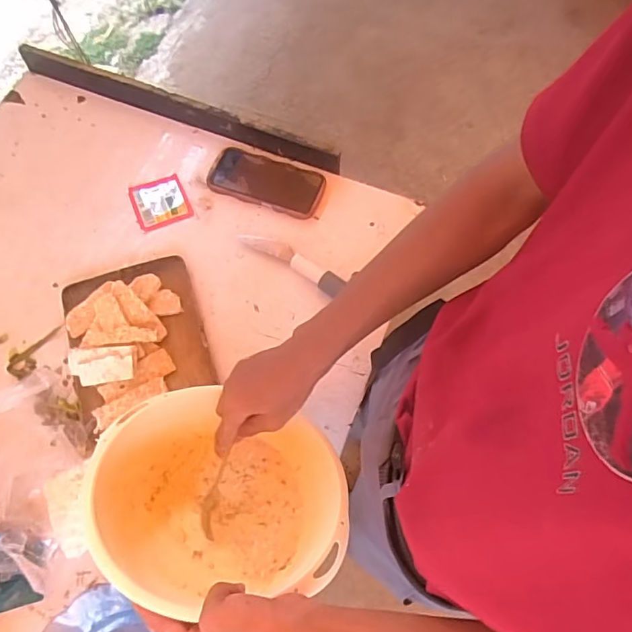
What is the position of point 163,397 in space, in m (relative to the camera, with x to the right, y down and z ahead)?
(-0.166, 0.090, 0.558)

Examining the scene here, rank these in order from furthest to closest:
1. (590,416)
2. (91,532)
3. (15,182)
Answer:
(15,182) > (91,532) > (590,416)

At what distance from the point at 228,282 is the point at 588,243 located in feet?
1.713

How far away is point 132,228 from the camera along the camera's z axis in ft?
2.501

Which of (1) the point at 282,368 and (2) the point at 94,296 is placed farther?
(2) the point at 94,296

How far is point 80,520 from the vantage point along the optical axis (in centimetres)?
57.1

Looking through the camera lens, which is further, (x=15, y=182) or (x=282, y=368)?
(x=15, y=182)

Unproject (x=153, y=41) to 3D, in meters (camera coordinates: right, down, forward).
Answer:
(-0.630, -1.071, 2.072)

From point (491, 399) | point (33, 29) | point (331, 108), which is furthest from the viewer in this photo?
point (33, 29)

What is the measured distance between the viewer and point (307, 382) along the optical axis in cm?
48.5

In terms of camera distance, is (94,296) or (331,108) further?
(331,108)

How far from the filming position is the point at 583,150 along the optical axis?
302 millimetres

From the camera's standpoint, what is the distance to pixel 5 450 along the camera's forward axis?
1.882 feet

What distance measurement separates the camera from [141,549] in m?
0.520

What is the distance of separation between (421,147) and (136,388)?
5.084 feet

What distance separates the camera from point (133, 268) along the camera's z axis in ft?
2.317

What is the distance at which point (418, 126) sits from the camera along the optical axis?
192.9cm

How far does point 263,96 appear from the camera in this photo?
6.292ft

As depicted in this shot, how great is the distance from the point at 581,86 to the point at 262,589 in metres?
0.516

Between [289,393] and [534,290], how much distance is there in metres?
0.249

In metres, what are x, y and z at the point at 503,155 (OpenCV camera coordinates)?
(0.147, -0.124, 0.398)

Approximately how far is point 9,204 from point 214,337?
0.388m

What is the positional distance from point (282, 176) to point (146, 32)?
5.618 ft
